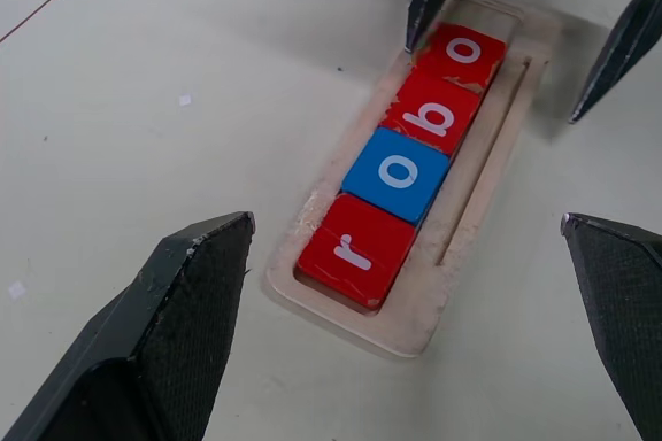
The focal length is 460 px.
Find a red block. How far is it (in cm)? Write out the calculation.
Location: (356, 252)
Opposite edges: (316, 230), (398, 271)
Size in pixels = sqrt((398 - 316)^2 + (271 - 230)^2) = 92 px
True size: about 3.1 cm
Depth = focal length * true size / size in pixels = 460 * 3.1 / 92 = 15.5 cm
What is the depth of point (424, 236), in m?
0.163
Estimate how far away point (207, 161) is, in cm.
18.2
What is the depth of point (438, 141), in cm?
17.4
